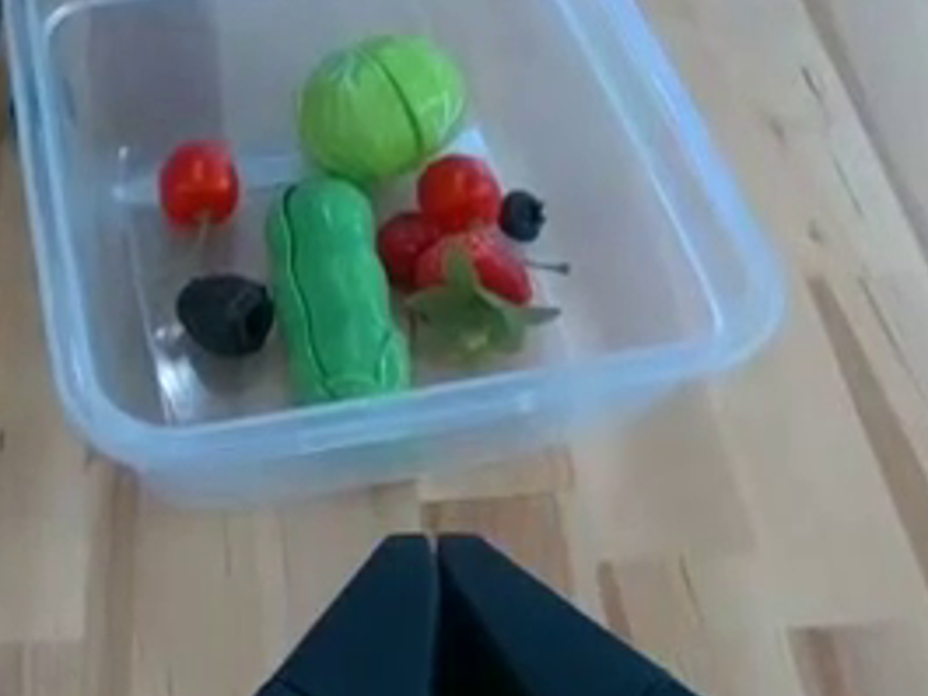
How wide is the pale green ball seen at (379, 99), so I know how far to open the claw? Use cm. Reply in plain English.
The true width of the pale green ball seen at (379, 99) is 5.0 cm.
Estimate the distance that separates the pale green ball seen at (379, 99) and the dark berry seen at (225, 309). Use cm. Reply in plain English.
The straight-line distance between the pale green ball seen at (379, 99) and the dark berry seen at (225, 309) is 7.8 cm.
